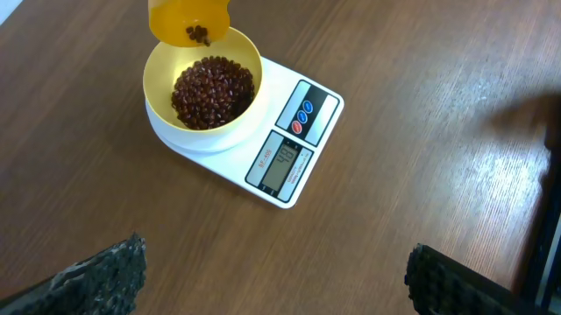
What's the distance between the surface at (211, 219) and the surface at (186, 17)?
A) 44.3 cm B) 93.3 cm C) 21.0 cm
C) 21.0 cm

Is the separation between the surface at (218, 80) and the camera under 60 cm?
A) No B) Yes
B) Yes

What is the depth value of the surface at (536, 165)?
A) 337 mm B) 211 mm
A) 337 mm

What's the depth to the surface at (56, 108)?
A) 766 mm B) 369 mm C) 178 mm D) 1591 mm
B) 369 mm

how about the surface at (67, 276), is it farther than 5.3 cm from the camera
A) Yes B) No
A) Yes

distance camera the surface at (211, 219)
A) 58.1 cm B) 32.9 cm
B) 32.9 cm

